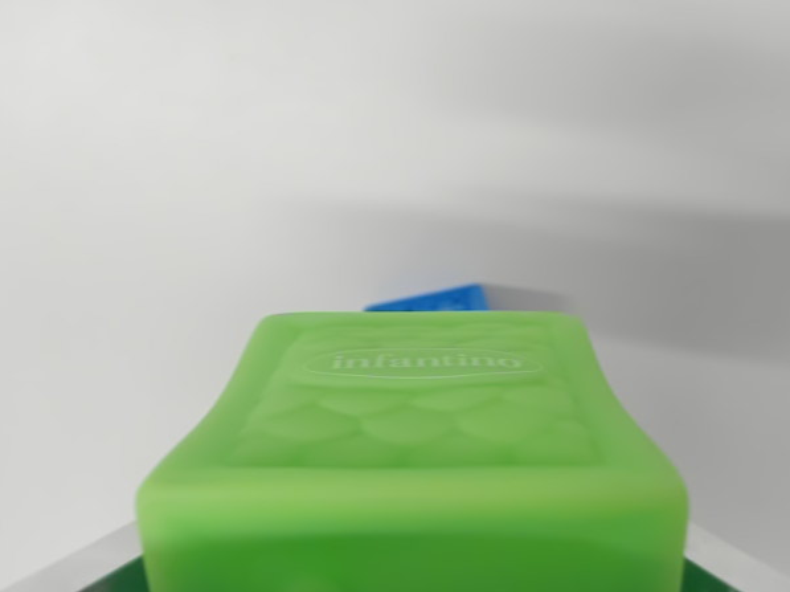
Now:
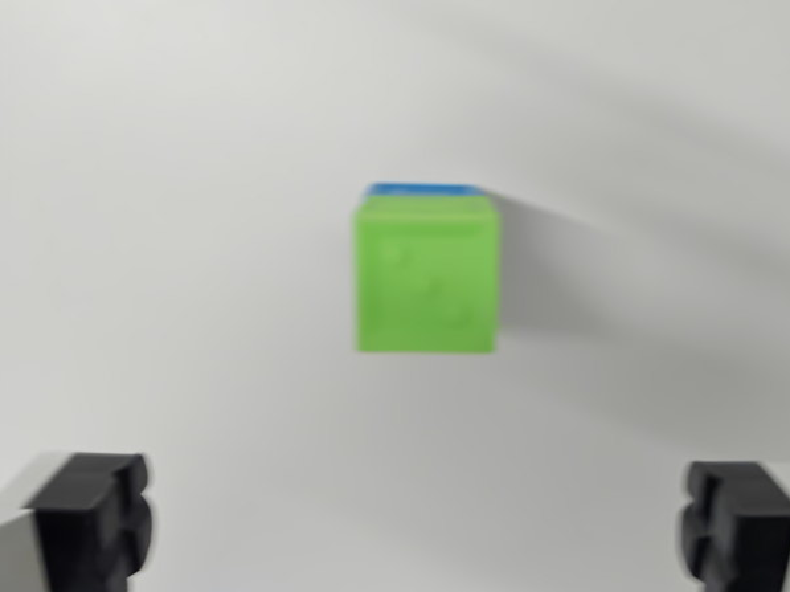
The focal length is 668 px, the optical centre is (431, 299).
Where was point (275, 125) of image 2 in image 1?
[243, 274]
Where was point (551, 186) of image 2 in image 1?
[569, 266]
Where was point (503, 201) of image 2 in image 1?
[518, 296]
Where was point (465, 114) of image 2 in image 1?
[451, 212]
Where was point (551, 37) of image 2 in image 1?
[529, 104]
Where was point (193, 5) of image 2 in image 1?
[122, 170]
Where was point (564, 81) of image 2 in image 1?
[556, 148]
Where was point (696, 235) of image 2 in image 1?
[755, 281]
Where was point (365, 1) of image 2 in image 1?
[308, 118]
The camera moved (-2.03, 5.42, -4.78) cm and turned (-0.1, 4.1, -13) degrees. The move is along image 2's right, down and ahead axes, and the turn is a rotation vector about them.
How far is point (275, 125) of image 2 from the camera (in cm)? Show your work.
In image 1: (243, 274)
Lens distortion: small
Corrected for the turn = (243, 274) rotated by (0.1, -4.1, 13) degrees = (202, 224)
Parallax in y = 224 - 125 = 99 px
Pixels from centre = 224 - 299 = -75 px
Depth = (focal length · move down - pixels from centre · move ahead) / parallax = (668 · 5.42 - (-75) · (-4.78)) / 99 = (3620.56 - 358.5) / 99 = 3262.06 / 99 = 33.0 cm
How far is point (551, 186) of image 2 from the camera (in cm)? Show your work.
In image 1: (569, 266)
Lens distortion: small
Corrected for the turn = (569, 266) rotated by (0.1, -4.1, 13) degrees = (524, 291)
Parallax in y = 291 - 186 = 105 px
Pixels from centre = 291 - 299 = -8 px
Depth = (focal length · move down - pixels from centre · move ahead) / parallax = (668 · 5.42 - (-8) · (-4.78)) / 105 = (3620.56 - 38.24) / 105 = 3582.32 / 105 = 34.1 cm
